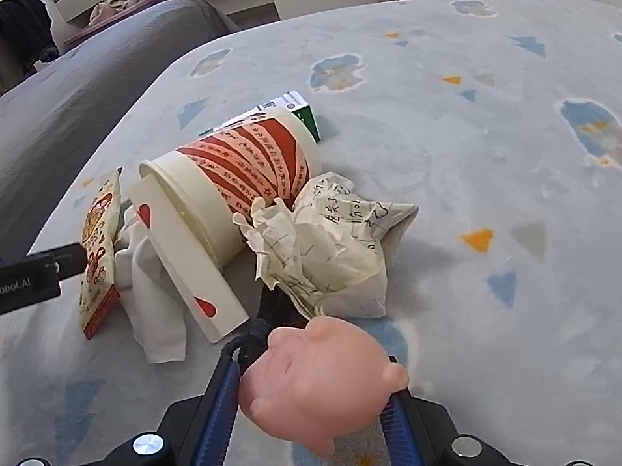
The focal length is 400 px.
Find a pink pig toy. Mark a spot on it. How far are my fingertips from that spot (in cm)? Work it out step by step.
Where the fingertips would meet: at (310, 388), depth ≈ 12.9 cm
Pink pig toy: at (320, 381), depth ≈ 9.6 cm
Forward = object depth − fingertip depth = 9.6 − 12.9 = -3.3 cm
Right of the fingertips ≈ 0.2 cm
Down from the fingertips ≈ -1.1 cm
Total distance = √(forward² + right² + down²) = √((-3.3)² + 0.2² + (-1.1)²) = 3.5 cm
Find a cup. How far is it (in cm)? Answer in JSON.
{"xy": [266, 155], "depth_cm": 18.9}
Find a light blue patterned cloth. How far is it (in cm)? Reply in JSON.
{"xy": [606, 287], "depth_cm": 14.4}
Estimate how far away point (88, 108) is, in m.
0.613
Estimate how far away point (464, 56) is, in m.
0.299
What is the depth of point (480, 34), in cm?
32.5
